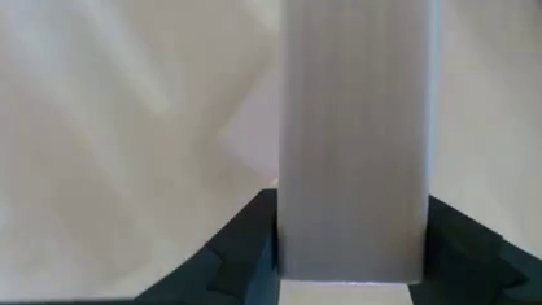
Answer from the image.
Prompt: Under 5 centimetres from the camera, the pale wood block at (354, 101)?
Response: nope

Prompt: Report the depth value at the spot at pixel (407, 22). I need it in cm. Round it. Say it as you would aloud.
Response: eight centimetres

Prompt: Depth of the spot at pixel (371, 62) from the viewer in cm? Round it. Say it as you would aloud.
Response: eight centimetres

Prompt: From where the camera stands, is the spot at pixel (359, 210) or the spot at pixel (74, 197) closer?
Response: the spot at pixel (359, 210)

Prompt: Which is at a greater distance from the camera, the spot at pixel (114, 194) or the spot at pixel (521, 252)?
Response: the spot at pixel (114, 194)

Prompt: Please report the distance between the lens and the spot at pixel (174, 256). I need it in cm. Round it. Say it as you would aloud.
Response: twenty centimetres

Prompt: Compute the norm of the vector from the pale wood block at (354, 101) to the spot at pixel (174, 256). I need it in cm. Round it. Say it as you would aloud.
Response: fourteen centimetres

